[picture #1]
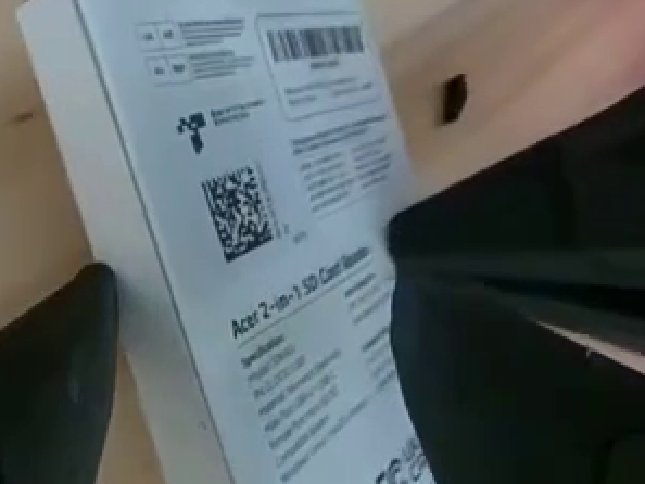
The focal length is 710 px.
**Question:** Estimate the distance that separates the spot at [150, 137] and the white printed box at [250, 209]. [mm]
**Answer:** 22

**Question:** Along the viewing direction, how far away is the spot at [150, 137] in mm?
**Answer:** 100

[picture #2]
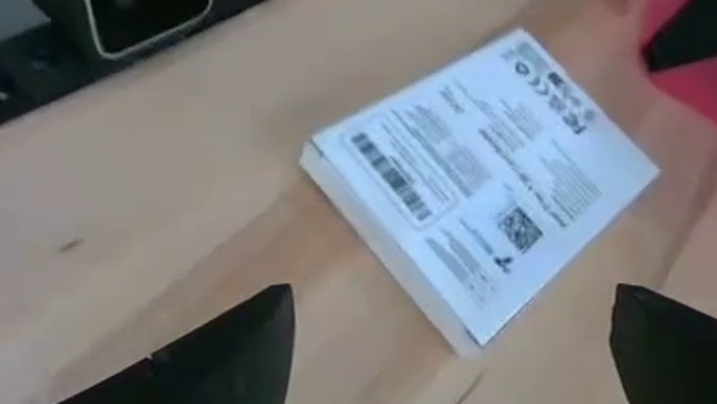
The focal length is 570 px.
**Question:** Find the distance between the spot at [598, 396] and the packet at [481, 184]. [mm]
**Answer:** 81

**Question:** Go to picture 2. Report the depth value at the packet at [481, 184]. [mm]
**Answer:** 192

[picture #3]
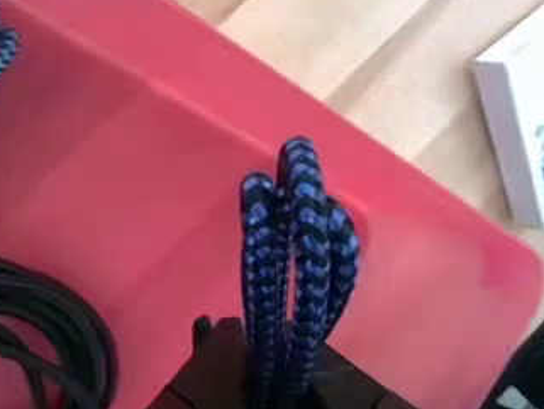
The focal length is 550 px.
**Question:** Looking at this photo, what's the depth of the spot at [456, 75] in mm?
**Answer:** 223

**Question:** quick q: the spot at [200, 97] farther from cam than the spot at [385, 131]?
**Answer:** no

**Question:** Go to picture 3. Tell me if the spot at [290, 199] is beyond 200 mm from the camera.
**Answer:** no

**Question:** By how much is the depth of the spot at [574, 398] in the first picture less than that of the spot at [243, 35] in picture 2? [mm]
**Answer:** 141

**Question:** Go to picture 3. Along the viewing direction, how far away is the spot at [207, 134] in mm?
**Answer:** 176

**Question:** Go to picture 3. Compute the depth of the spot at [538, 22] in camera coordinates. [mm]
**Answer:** 223

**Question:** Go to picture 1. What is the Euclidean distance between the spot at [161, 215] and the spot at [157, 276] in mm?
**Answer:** 9

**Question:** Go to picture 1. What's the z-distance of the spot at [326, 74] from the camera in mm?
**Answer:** 137

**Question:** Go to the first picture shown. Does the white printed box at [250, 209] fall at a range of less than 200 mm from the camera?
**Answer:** yes

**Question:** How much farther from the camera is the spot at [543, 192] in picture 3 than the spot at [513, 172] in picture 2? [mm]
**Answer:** 45

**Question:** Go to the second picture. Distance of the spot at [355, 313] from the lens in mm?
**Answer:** 176

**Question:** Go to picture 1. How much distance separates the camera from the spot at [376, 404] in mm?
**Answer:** 134

